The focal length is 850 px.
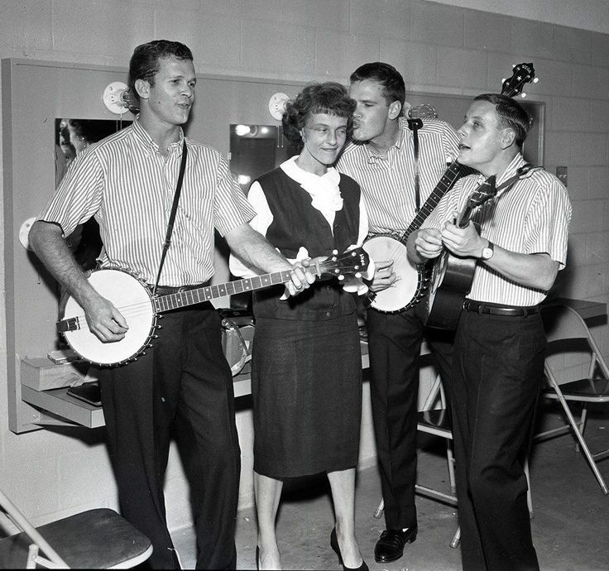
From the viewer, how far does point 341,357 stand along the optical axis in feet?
10.6

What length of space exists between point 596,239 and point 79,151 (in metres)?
3.88

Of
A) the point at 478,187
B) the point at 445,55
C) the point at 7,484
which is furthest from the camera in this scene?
the point at 445,55

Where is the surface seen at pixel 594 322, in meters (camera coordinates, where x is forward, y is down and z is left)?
(5.96, 0.26, -2.04)

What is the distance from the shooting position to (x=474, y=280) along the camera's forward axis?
3.08 m

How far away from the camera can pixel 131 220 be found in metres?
2.99

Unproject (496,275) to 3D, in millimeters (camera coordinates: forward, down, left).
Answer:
(3027, -37, -682)

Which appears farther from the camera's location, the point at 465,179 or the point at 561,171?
the point at 561,171

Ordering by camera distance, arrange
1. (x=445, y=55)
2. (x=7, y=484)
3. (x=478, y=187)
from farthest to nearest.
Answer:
(x=445, y=55)
(x=7, y=484)
(x=478, y=187)

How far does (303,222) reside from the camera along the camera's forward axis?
3168mm

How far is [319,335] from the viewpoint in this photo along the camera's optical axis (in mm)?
3176

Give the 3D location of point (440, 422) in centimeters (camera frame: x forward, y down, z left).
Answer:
(384, 62, -62)

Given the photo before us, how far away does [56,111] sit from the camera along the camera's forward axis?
3.23m

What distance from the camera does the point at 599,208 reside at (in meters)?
5.89

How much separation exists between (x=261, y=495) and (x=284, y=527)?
745 mm

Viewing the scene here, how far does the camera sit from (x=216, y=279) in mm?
3811

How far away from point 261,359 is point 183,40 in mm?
1432

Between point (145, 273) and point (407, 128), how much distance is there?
1401 millimetres

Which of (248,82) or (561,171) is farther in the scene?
(561,171)

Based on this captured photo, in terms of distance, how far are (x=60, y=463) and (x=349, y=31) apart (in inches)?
97.5

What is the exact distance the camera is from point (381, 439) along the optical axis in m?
3.61

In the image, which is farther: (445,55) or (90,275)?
(445,55)

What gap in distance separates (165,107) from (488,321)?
138 cm
